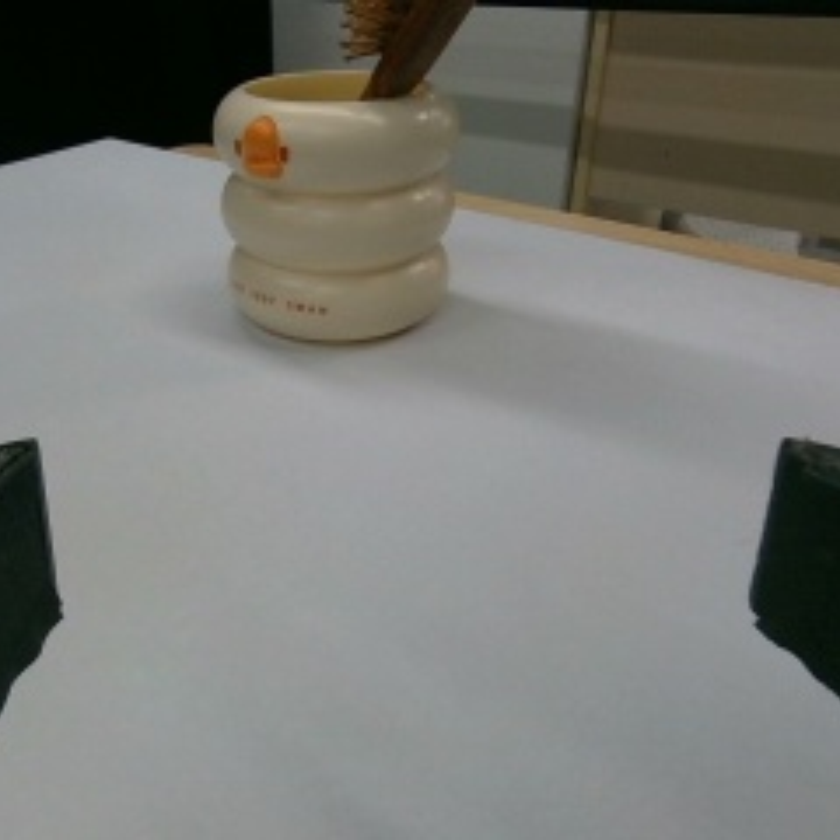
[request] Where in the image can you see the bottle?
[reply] The camera can't see the bottle from here.
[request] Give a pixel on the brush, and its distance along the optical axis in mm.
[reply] (407, 36), 273 mm
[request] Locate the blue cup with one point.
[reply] No blue cup in view, so I can't say.
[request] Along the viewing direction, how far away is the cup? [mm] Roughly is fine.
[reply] 301 mm.
